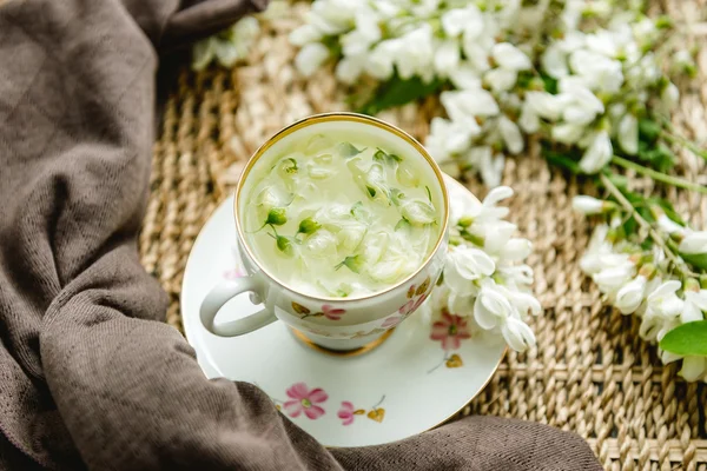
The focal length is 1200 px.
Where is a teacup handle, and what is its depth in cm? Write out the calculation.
Position in the image: (226, 296)
Endpoints: (199, 310), (271, 310)
Size in the image = 271 - 199 = 72 px
Actual size: about 2.9 cm
Depth = focal length * actual size / size in the image = 1200 * 2.9 / 72 = 48.3 cm
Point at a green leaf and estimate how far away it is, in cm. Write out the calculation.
Position in the image: (400, 93)
Endpoints: (358, 107), (445, 80)
Size in the image = sqrt((445 - 358)^2 + (107 - 80)^2) = 91 px
Actual size: about 4.7 cm
Depth = focal length * actual size / size in the image = 1200 * 4.7 / 91 = 62.0 cm
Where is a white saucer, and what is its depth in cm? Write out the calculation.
Position in the image: (330, 379)
Endpoints: (182, 304), (464, 405)
Size in the image = sqrt((464 - 182)^2 + (405 - 304)^2) = 300 px
Actual size: about 13.3 cm
Depth = focal length * actual size / size in the image = 1200 * 13.3 / 300 = 53.2 cm
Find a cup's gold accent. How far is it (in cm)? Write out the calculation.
Position in the image: (351, 119)
Endpoints: (236, 192), (445, 192)
Size in the image = 445 - 236 = 209 px
Actual size: about 8.9 cm
Depth = focal length * actual size / size in the image = 1200 * 8.9 / 209 = 51.1 cm
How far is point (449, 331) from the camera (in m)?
0.539
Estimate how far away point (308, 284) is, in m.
0.480
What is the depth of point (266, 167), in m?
0.505
